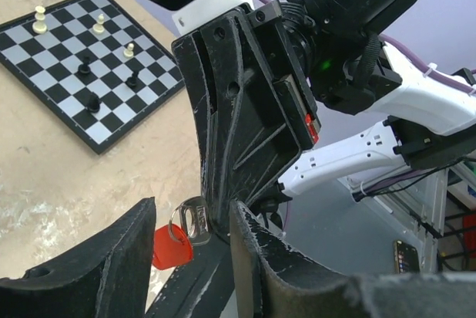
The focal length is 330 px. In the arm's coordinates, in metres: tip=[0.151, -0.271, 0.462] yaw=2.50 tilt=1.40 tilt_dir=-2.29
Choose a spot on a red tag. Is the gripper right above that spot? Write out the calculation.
Red tag: pixel (172, 252)
Going straight down, the gripper lands at: (173, 221)
Offset right in the image ≈ 0.004 m
Offset up in the image ≈ -0.012 m
Image right, in the arm's axes = (cos(yaw), sin(yaw)) = (cos(2.50), sin(2.50)) = (-0.801, 0.598)
Image up, in the arm's axes = (-sin(yaw), cos(yaw)) = (-0.598, -0.801)
Move = offset right × image right + offset up × image up = 0.004 × (-0.801, 0.598) + (-0.012) × (-0.598, -0.801) = (0.004, 0.012) m
Goal = tip + move = (0.151, -0.271) + (0.004, 0.012) = (0.155, -0.259) m
Length of the move = √(0.004² + 0.012²) = 0.013 m
Lined up (within 0.02 m)? 0.013 < 0.02, so yes
